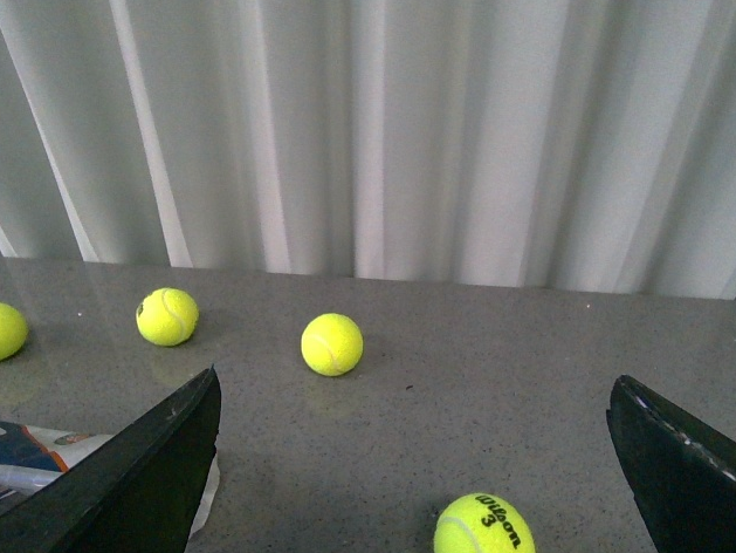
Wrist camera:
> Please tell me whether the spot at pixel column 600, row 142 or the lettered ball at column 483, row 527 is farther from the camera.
the spot at pixel column 600, row 142
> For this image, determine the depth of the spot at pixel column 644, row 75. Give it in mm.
543 millimetres
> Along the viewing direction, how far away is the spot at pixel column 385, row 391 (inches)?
19.7 inches
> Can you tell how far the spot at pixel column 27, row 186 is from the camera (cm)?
72.4 centimetres
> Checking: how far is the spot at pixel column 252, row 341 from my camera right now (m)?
0.574 metres
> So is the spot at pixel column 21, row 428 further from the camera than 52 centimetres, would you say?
no
